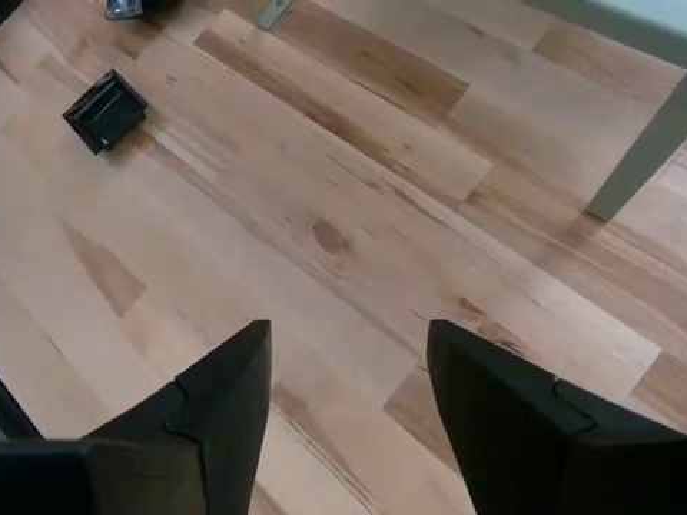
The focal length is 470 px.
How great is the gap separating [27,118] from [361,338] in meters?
0.381

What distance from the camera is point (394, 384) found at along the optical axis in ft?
0.974

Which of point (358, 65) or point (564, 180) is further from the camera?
point (358, 65)

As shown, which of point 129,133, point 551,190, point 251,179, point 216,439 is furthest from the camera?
point 129,133

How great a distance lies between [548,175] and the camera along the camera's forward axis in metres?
0.316

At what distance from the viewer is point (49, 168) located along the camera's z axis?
0.398 meters

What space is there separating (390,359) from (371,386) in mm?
21

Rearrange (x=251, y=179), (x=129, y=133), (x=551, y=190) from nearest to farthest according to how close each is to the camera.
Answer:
(x=551, y=190), (x=251, y=179), (x=129, y=133)

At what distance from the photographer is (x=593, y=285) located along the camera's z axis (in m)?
0.293

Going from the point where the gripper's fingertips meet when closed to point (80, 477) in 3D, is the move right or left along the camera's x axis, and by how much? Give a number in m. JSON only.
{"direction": "left", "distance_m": 0.023}

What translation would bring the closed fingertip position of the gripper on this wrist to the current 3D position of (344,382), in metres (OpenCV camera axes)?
(-0.003, 0.063, 0.193)

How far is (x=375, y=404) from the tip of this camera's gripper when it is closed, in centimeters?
20.1

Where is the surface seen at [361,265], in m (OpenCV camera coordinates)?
(0.012, 0.005, 0.322)

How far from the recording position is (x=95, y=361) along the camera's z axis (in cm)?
33.9

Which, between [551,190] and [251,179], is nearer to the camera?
[551,190]

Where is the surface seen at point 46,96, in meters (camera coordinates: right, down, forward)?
(-0.285, -0.155, 0.422)

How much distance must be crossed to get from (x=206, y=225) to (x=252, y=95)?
0.382ft

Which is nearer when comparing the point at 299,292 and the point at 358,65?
the point at 299,292

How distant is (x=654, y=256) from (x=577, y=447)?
284 mm

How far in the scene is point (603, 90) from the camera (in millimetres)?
326

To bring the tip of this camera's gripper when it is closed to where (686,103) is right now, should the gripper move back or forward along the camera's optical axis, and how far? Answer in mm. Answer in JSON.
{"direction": "forward", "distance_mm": 80}

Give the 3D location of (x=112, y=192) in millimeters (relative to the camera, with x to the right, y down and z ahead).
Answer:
(-196, -55, 378)

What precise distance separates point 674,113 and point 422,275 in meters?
0.159

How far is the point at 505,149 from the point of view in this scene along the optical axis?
327 mm

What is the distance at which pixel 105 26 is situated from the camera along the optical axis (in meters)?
0.433

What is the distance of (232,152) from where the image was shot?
36.7cm

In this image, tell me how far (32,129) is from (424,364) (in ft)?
1.342
